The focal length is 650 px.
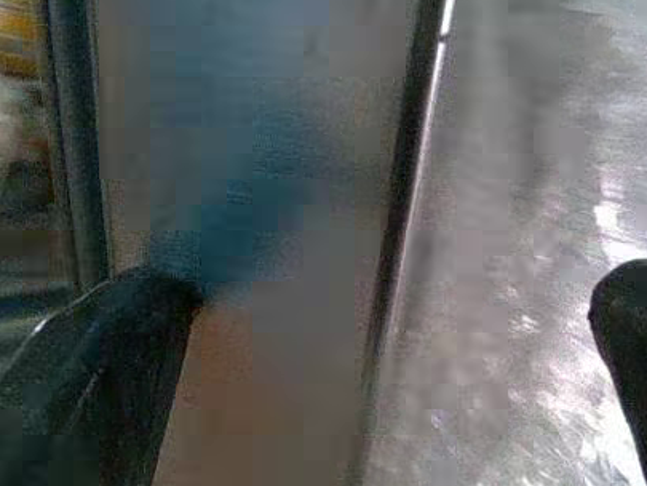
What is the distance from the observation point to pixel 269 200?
0.092 meters

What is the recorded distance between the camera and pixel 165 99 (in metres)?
0.086

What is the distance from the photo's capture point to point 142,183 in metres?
0.092

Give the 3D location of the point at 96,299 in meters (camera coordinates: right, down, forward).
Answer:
(-0.028, 0.007, 0.081)

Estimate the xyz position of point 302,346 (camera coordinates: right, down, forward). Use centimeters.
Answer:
(-0.3, 1.6, 10.3)

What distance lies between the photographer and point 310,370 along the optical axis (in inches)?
4.18

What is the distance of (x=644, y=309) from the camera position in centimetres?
8.5

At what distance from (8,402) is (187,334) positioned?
0.121 feet

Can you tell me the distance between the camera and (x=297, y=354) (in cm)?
10.4

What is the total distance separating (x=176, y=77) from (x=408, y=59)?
3.0 centimetres

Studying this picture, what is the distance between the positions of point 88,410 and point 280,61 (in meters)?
0.048

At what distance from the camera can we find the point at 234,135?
88mm

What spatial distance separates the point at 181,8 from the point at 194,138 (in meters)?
0.016

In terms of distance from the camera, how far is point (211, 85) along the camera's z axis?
0.085 metres

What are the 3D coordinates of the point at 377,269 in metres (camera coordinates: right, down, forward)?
(0.008, 0.004, 0.099)

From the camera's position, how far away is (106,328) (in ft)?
0.247

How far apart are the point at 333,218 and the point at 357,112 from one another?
0.016m
